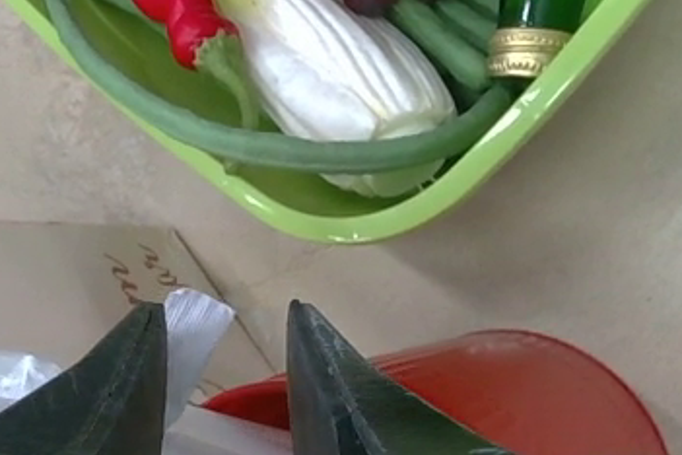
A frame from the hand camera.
How far are the tips of the gripper jaws from the red cup located at (523, 389), in millimetres?
I estimate 108 mm.
